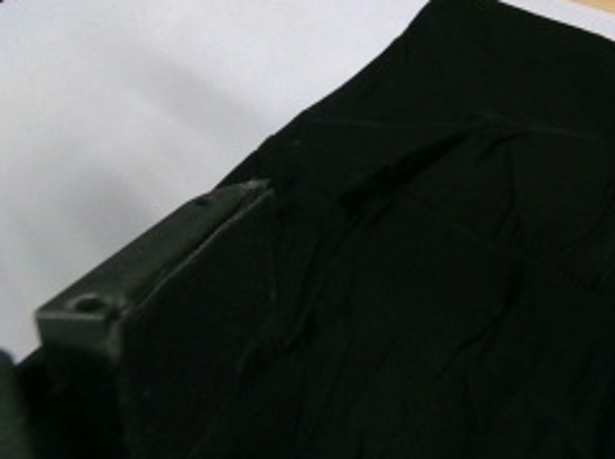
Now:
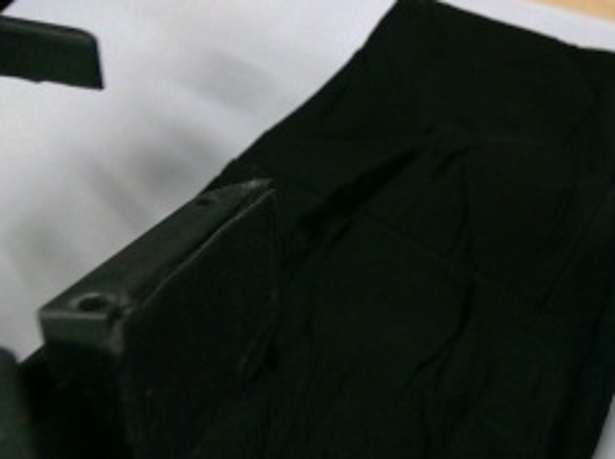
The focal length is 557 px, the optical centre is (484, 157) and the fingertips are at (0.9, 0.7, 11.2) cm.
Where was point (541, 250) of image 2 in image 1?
[589, 235]
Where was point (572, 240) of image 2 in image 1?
out of view
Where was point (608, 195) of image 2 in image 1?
out of view
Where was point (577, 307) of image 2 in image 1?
out of view
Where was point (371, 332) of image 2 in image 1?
[412, 311]
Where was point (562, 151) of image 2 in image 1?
[608, 143]
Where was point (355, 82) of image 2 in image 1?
[396, 68]
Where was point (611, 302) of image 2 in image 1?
out of view
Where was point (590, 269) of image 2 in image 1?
out of view
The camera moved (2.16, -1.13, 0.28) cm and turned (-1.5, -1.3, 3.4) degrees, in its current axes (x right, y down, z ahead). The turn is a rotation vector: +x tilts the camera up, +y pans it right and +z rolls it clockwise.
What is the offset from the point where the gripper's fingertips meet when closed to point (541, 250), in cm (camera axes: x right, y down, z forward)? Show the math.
In image 1: (589, 235)
Lens distortion: small
With the camera's turn undone = (589, 235) rotated by (1.5, 1.3, -3.4) degrees = (606, 214)
Parallax in x = 606 - 541 = 65 px
Pixels from centre = 606 - 484 = 122 px
Depth = (focal length * move right - pixels from centre * move ahead) / parallax = (557 * 2.16 - 122 * 0.28) / 65 = (1203.12 - 34.16) / 65 = 1168.96 / 65 = 18.0 cm
Right of the camera = (x - centre x) * depth / focal length = (541 - 484) * 18.0 / 557 = 1.8 cm
Down from the camera = (y - centre y) * depth / focal length = (250 - 157) * 18.0 / 557 = 3.0 cm
From the fingertips = (right, down, depth) - fingertips = (1.8, 3.0, 18.0) - (0.9, 0.7, 11.2) = (0.9, 2.3, 6.8) cm
Between the fingers? no
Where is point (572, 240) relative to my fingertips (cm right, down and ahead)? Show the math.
In image 1: out of view, so can't triangulate
Estimated depth ≈ 17.9 cm
Right of the camera = (x - centre x) * depth / focal length = (572 - 484) * 17.9 / 557 = 2.8 cm
Down from the camera = (y - centre y) * depth / focal length = (240 - 157) * 17.9 / 557 = 2.7 cm
From the fingertips = (right, down, depth) - fingertips = (2.8, 2.7, 17.9) - (0.9, 0.7, 11.2) = (1.9, 2.0, 6.7) cm
Between the fingers? no
